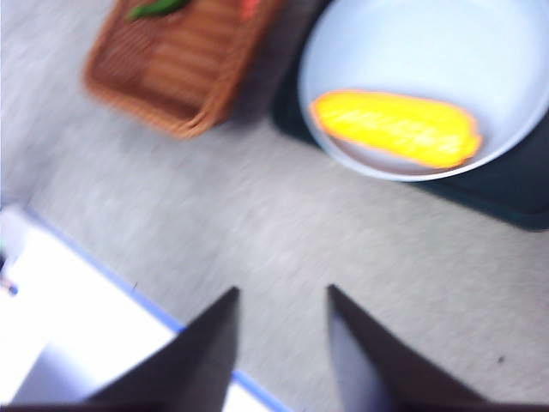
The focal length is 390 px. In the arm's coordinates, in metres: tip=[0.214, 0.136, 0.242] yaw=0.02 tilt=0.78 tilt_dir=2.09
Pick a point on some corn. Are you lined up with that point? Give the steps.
Corn: pixel (395, 130)
Where the gripper would land if it went straight down: (395, 313)
Error right in the picture ≈ 0.017 m
Error up in the picture ≈ 0.136 m
Picture right, in the arm's axes = (cos(yaw), sin(yaw)) = (cos(0.02), sin(0.02)) = (1.000, 0.020)
Picture up, in the arm's axes = (-sin(yaw), cos(yaw)) = (-0.020, 1.000)
Move = error right * picture right + error up * picture up = 0.017 * (1.000, 0.020) + 0.136 * (-0.020, 1.000) = (0.014, 0.136) m
New position = tip + move = (0.214, 0.136) + (0.014, 0.136) = (0.228, 0.272) m
Length of the move = sqrt(0.014^2 + 0.136^2) = 0.137 m
Lined up (within 0.02 m)? 0.137 >= 0.02, so no
